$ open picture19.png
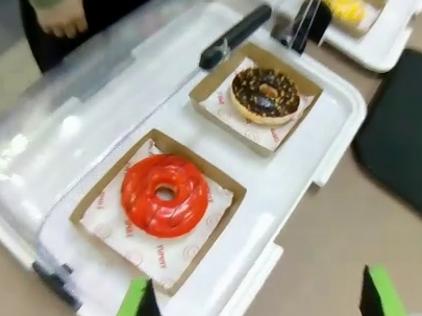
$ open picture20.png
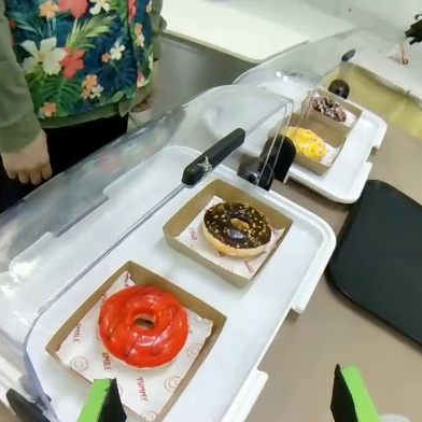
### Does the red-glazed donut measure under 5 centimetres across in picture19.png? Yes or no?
no

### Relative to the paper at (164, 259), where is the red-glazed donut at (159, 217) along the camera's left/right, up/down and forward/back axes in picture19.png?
0.1 centimetres to the left / 4.6 centimetres up / 1.1 centimetres back

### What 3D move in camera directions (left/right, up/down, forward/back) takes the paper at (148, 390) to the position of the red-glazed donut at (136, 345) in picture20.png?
1.0 centimetres to the left / 4.8 centimetres up / 0.3 centimetres back

